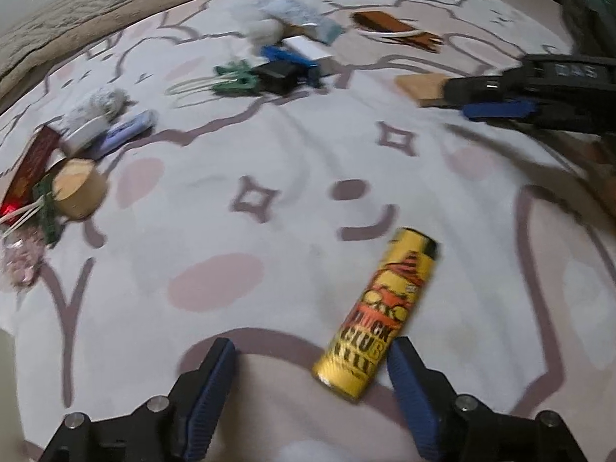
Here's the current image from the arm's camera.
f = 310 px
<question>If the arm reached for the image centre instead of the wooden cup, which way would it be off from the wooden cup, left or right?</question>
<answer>Right.</answer>
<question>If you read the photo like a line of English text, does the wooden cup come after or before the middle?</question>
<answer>Before.</answer>
